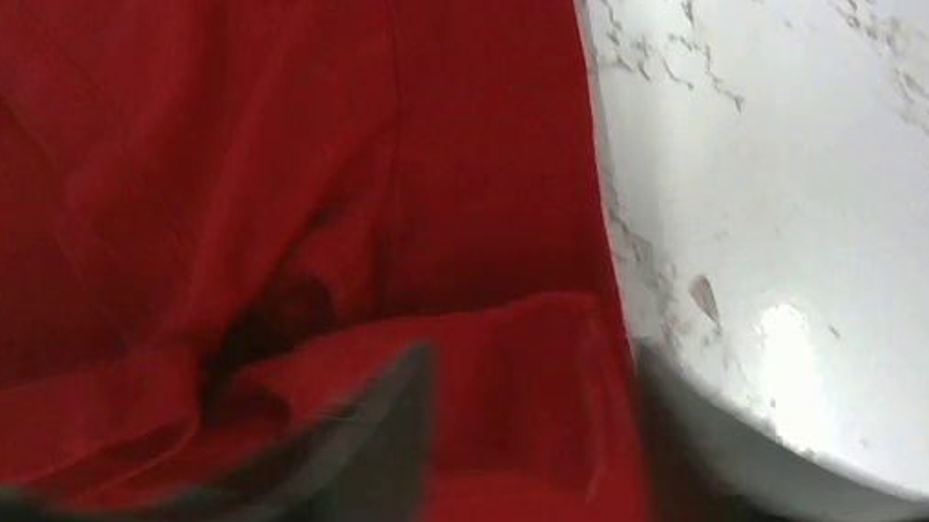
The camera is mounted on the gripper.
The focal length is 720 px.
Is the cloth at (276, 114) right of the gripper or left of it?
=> To line up with the cloth at (276, 114), the gripper must shift left.
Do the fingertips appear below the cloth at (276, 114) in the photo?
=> Yes.
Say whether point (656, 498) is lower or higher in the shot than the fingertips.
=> Point (656, 498) is lower in the shot.
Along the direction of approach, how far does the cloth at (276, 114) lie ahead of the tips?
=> The forward distance from the fingertips along the gripper's axis to the cloth at (276, 114) is 102 millimeters.
